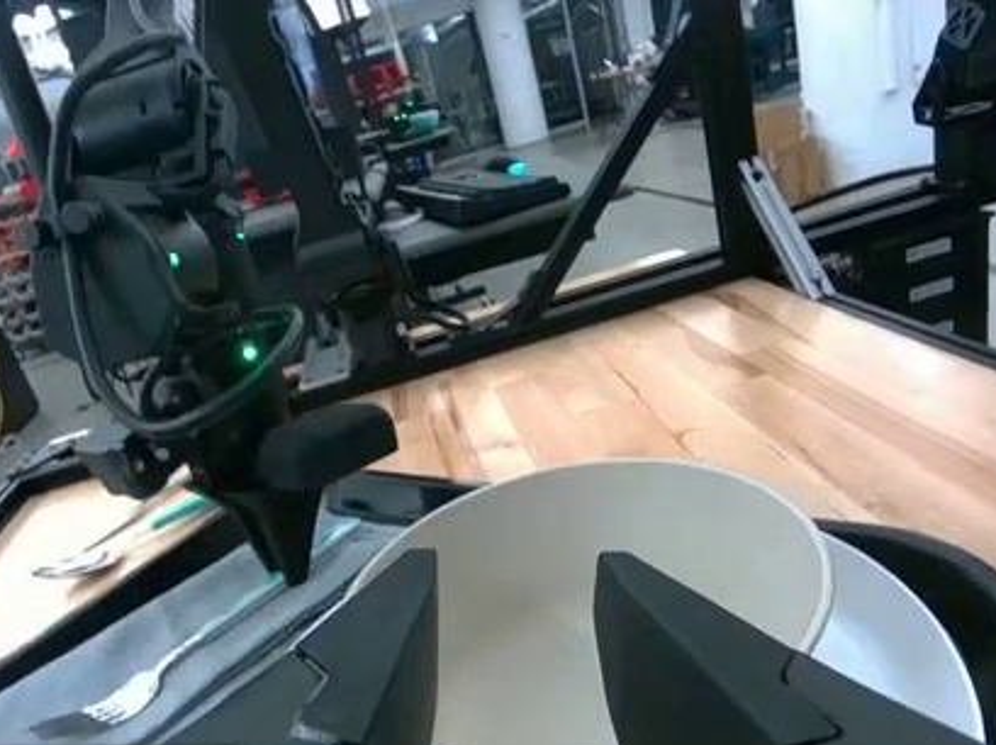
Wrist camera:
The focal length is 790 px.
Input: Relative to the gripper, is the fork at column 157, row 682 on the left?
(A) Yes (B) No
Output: A
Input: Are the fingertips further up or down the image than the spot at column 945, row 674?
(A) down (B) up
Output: B
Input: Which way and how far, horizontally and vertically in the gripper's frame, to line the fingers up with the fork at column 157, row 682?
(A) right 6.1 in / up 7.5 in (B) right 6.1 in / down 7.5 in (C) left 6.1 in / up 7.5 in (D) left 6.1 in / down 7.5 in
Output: D
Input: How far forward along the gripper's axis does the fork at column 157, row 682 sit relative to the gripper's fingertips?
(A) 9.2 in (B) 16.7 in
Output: A
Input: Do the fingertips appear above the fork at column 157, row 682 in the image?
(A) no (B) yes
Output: B
